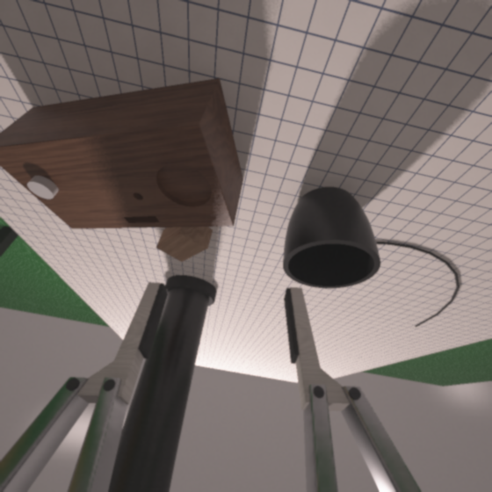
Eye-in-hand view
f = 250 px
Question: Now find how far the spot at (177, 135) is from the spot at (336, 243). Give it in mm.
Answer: 181 mm

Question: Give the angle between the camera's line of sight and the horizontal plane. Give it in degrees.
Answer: 35 deg

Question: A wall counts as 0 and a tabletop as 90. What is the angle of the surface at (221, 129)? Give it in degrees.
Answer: 0 deg

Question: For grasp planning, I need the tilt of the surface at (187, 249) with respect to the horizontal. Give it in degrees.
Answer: 0 deg

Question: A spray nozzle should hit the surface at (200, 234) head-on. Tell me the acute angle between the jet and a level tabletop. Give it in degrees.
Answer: 0 deg

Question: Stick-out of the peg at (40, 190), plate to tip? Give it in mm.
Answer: 7 mm

